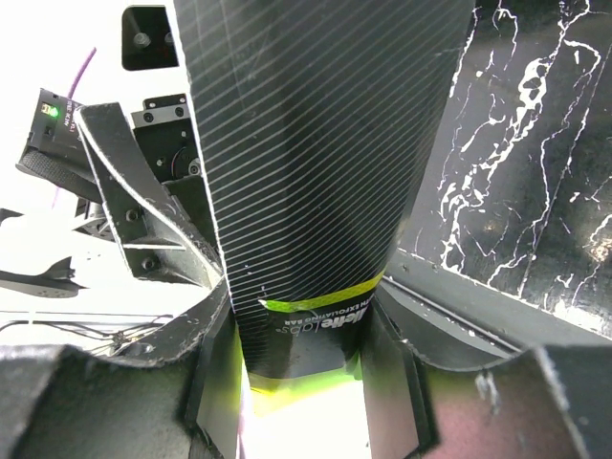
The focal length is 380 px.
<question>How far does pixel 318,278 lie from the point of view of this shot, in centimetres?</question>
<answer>I'd estimate 8.8 cm.</answer>
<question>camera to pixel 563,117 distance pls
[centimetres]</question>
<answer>Estimated at 29.8 cm.</answer>
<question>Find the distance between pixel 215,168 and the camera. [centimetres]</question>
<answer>Around 6.8 cm.</answer>
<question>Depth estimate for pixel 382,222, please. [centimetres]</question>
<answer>Around 8.4 cm.</answer>
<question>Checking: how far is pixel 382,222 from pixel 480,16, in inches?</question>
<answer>Straight line: 15.8 in.</answer>
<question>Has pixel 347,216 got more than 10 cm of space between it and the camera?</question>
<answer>no</answer>
